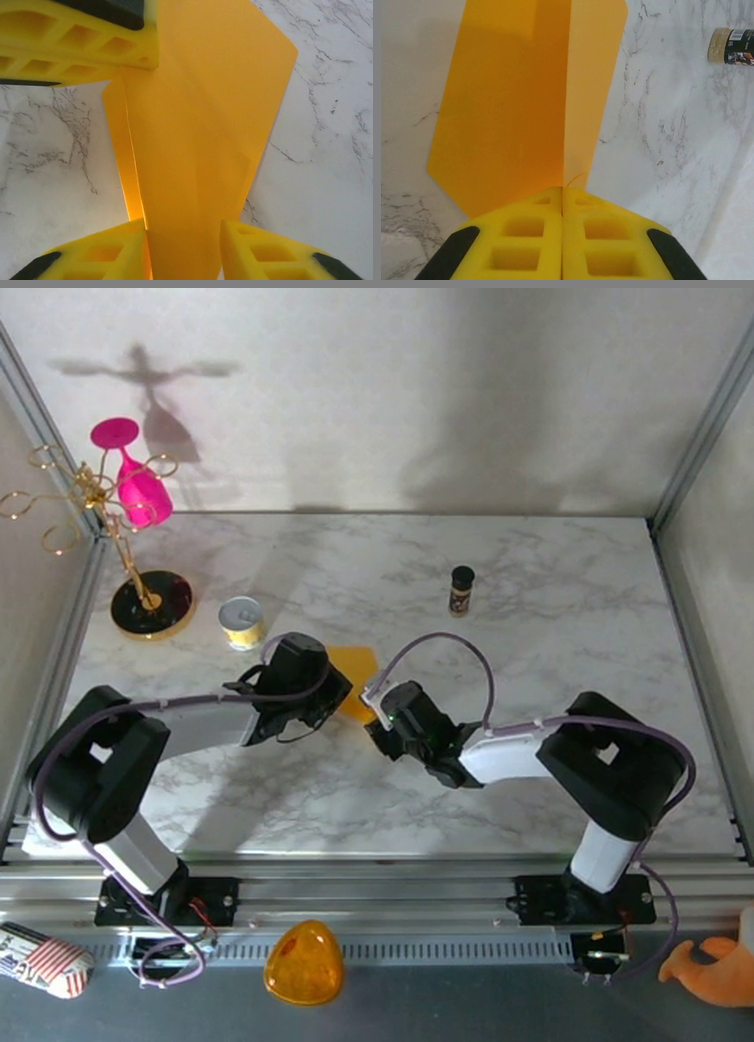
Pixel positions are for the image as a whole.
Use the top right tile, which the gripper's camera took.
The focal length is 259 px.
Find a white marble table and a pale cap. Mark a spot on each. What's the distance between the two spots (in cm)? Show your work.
White marble table: pixel (680, 162), depth ≈ 31.0 cm
Pale cap: pixel (719, 45), depth ≈ 26.7 cm
Offset in the image plane ≈ 13.0 cm
Depth offset = 31.0 − 26.7 = 4.3 cm
Total distance = √(offset in the image plane² + depth offset²) = √(13.0² + 4.3²) = 13.7 cm
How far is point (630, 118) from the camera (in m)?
0.197
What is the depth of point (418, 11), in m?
0.083
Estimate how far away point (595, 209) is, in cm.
7.3
